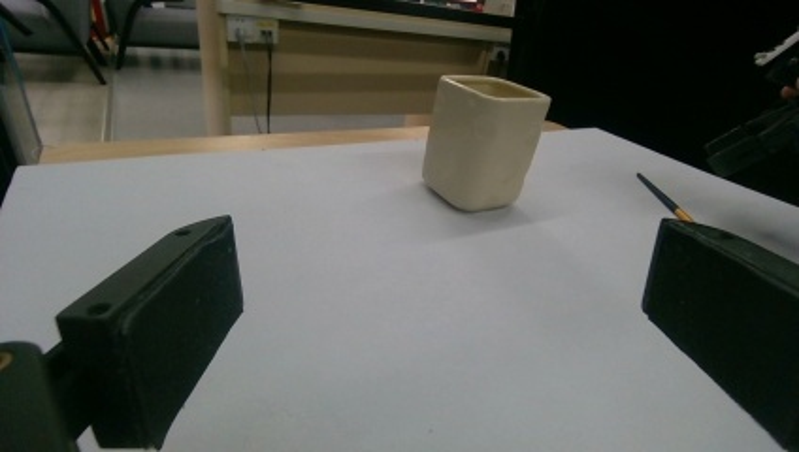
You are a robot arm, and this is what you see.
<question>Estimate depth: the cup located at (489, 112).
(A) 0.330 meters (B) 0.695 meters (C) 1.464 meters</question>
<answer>(A) 0.330 meters</answer>
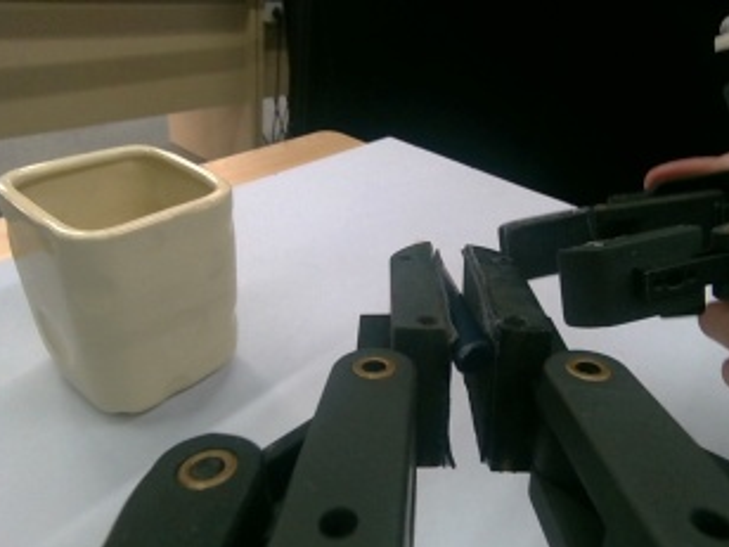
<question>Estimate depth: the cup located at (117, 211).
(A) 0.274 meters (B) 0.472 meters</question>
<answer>(A) 0.274 meters</answer>
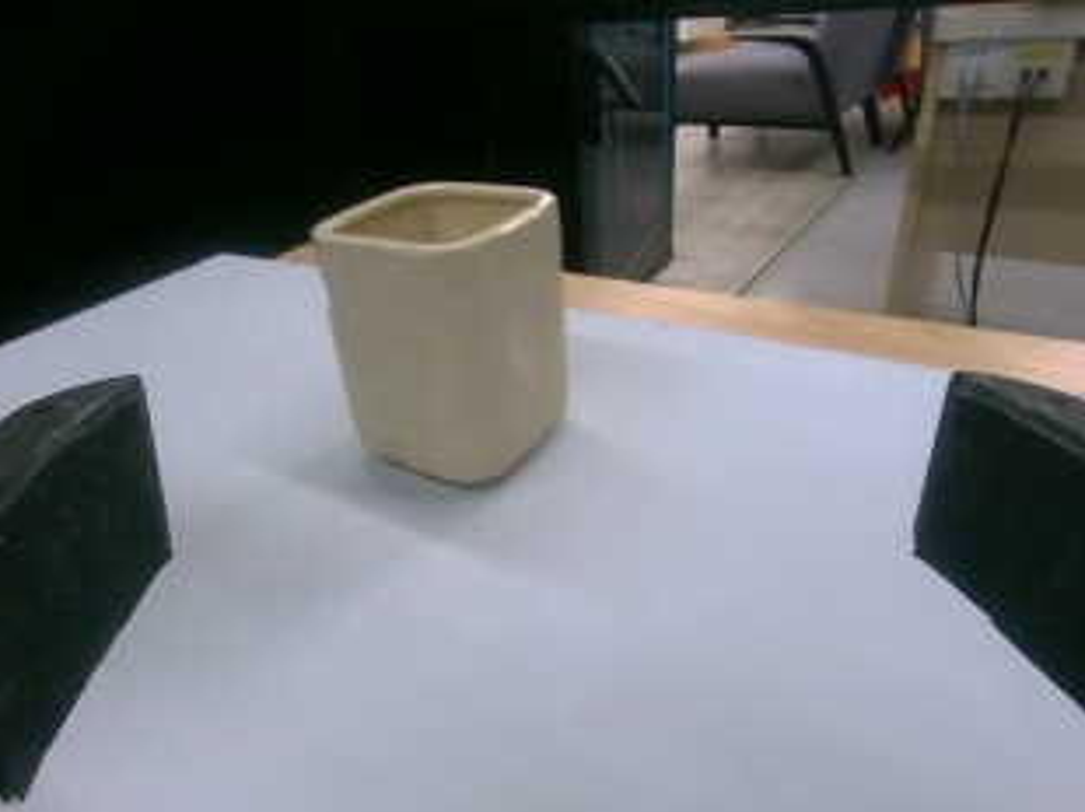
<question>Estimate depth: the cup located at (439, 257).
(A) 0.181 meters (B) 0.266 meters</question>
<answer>(B) 0.266 meters</answer>
